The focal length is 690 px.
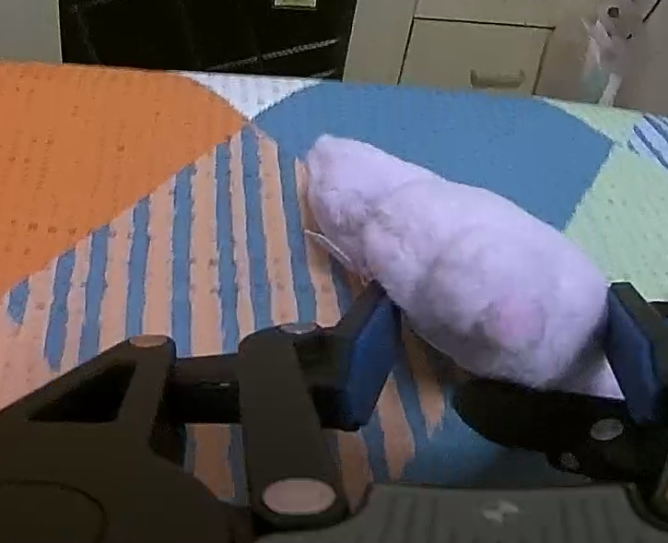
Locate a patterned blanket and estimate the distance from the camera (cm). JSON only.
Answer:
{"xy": [55, 168], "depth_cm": 22.8}

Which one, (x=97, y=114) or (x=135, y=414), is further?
(x=97, y=114)

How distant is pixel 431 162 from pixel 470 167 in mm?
16

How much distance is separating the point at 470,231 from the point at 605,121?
20.0 centimetres

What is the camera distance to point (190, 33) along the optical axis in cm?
72.9

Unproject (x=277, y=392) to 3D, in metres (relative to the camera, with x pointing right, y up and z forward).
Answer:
(-0.008, -0.016, 0.092)

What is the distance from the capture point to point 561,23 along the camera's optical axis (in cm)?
106.2

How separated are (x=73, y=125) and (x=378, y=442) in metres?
0.160

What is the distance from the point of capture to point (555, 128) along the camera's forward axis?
0.293m

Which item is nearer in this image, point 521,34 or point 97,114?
point 97,114

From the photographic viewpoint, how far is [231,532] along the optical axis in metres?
0.061

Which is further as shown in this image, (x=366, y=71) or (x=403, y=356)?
(x=366, y=71)

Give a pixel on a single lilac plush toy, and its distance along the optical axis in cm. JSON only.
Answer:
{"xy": [450, 267], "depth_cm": 14.1}

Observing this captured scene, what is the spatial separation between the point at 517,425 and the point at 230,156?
146 millimetres

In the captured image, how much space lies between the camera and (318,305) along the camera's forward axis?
8.19 inches

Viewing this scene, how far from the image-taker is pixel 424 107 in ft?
0.942

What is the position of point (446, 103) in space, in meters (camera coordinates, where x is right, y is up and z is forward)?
(0.049, 0.073, 0.292)

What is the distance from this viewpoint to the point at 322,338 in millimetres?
121

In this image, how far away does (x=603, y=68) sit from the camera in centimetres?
99.3
